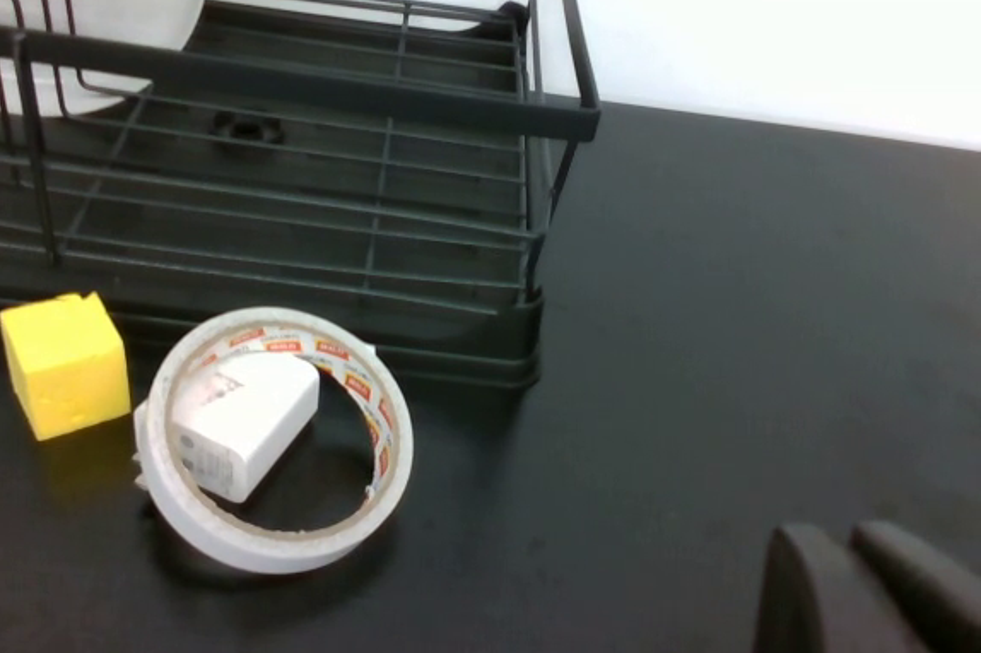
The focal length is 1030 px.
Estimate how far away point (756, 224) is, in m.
0.578
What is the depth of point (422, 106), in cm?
36.8
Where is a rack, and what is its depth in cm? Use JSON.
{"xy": [337, 158], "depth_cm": 54.9}
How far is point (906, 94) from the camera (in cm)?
70.3
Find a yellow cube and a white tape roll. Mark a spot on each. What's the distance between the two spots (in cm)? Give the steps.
Yellow cube: pixel (64, 342), depth ≈ 39.0 cm
White tape roll: pixel (250, 547), depth ≈ 34.3 cm
Offset in the image plane ≈ 10.2 cm
Depth offset = 39.0 - 34.3 = 4.7 cm
Total distance = √(offset in the image plane² + depth offset²) = √(10.2² + 4.7²) = 11.2 cm
